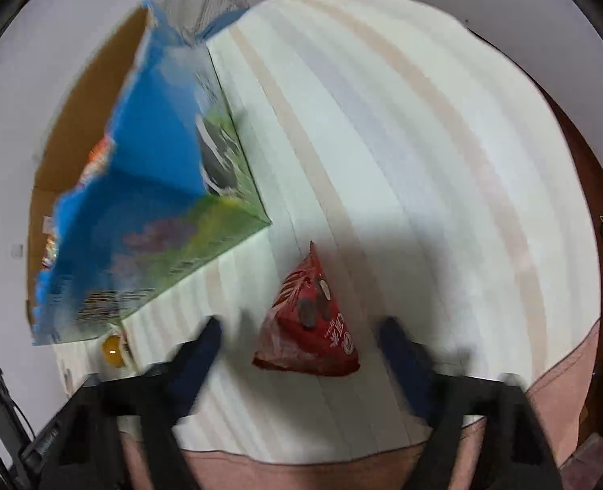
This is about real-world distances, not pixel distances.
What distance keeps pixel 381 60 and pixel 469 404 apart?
0.597 feet

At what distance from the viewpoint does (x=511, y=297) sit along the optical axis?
89 mm

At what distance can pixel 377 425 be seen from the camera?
0.355 feet

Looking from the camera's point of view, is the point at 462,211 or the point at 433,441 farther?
the point at 462,211

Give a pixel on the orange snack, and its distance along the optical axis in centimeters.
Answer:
(114,348), 19.6 centimeters

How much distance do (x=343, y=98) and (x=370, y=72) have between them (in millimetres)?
27

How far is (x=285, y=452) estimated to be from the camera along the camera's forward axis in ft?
0.415

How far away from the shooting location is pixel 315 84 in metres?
0.144

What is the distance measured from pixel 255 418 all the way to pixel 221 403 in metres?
0.031

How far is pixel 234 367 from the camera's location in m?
0.146

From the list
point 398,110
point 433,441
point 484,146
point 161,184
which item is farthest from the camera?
point 398,110

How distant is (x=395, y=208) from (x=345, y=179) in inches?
1.23

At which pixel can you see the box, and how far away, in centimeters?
(162, 190), 7.9 centimeters

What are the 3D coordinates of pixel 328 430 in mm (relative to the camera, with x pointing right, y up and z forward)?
(16, -111, 118)

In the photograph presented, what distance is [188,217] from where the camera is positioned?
104 millimetres

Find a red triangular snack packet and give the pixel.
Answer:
(309,322)

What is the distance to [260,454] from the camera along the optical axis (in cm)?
13.5

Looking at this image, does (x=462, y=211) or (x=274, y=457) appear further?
(x=274, y=457)

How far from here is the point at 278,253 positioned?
0.142 m

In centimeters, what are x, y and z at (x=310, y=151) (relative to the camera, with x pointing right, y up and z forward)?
(0.6, 5.5, 14.0)
